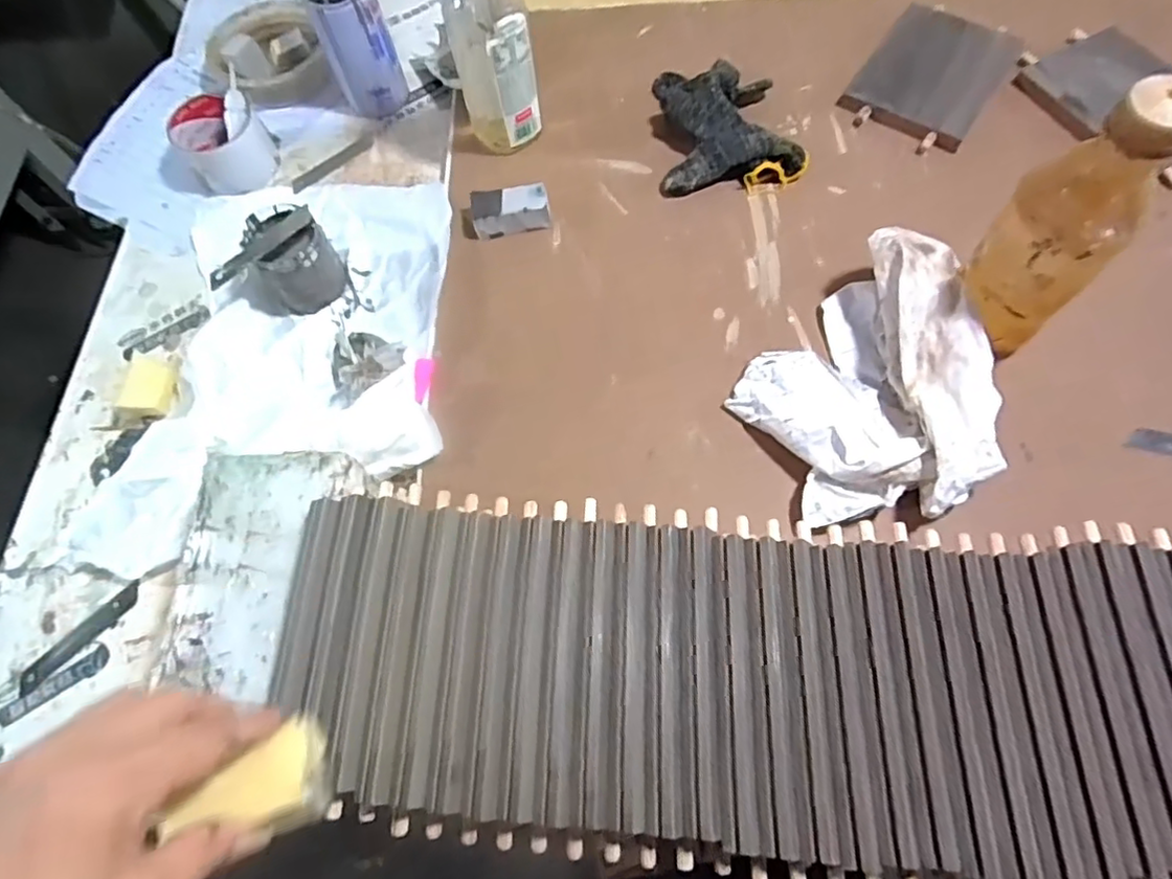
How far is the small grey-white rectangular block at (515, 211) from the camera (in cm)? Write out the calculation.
Edge pixels: (470, 217), (549, 206)
Physical span ≈ 7.1 cm
Span in pixels = √((549 − 470)² + (217 − 206)²) = 80 px
Focal length ≈ 650 px
Depth = focal length × physical span / span in pixels = 650 × 7.1 / 80 = 57.7 cm
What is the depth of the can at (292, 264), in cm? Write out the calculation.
Edge pixels: (252, 216), (316, 312)
Physical span ≈ 10.1 cm
Span in pixels = √((316 − 252)² + (312 − 216)²) = 115 px
Depth = focal length × physical span / span in pixels = 650 × 10.1 / 115 = 57.1 cm
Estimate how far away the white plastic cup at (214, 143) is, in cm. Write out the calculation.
Edge pixels: (187, 99), (262, 188)
Physical span ≈ 11.4 cm
Span in pixels = √((262 − 187)² + (188 − 99)²) = 116 px
Depth = focal length × physical span / span in pixels = 650 × 11.4 / 116 = 63.9 cm
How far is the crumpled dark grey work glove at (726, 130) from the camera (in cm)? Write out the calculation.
Edge pixels: (670, 170), (803, 170)
Physical span ≈ 12.3 cm
Span in pixels = 803 − 670 = 133 px
Depth = focal length × physical span / span in pixels = 650 × 12.3 / 133 = 60.1 cm
